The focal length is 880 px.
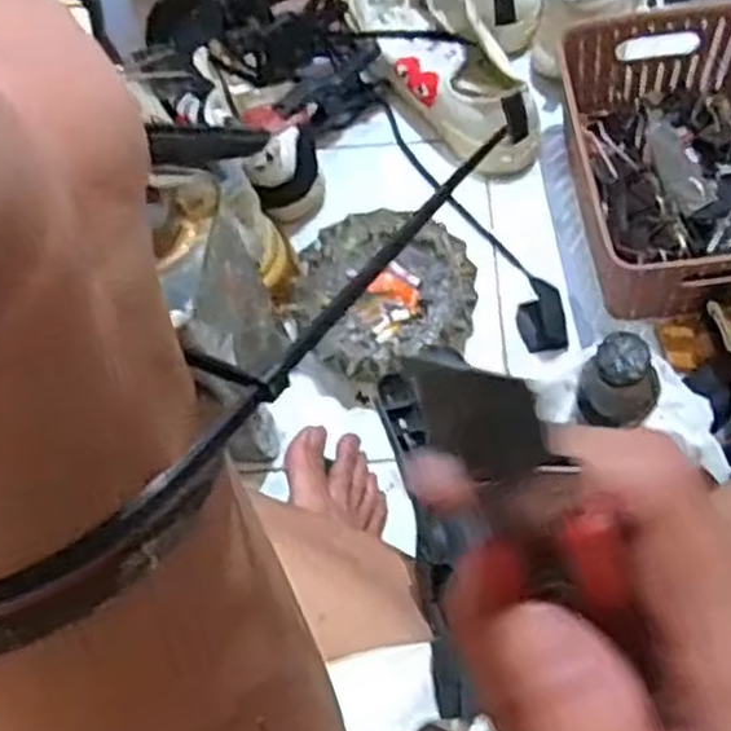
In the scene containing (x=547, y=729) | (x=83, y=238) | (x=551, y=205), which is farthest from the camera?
(x=551, y=205)

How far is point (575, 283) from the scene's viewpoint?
0.725m

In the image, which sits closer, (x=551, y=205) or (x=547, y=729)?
(x=547, y=729)

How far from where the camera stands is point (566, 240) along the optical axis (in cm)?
74.4

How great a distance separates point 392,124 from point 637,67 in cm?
22.4

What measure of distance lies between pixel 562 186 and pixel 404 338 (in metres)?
0.209

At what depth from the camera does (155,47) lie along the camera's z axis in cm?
82.2

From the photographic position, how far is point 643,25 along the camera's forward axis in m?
0.720

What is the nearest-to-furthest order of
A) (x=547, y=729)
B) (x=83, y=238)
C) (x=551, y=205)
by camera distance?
(x=83, y=238), (x=547, y=729), (x=551, y=205)

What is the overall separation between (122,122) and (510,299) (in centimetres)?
63.0

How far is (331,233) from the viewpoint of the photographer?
0.732 meters

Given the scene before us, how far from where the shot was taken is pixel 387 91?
0.808 metres

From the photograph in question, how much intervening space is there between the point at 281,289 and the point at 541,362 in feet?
0.709

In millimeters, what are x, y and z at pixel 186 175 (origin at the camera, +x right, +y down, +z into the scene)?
(-100, -110, 528)

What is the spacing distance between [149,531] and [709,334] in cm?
62.4

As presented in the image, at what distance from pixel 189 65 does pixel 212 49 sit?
2.6 cm

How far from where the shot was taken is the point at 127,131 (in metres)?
0.112

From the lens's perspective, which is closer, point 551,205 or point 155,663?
point 155,663

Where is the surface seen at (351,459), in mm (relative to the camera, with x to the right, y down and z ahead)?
(-8, 68, 648)

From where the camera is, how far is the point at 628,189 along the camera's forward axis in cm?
69.8

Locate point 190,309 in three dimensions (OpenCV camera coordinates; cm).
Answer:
(-9.2, -3.0, 49.4)

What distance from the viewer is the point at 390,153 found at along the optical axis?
784 millimetres
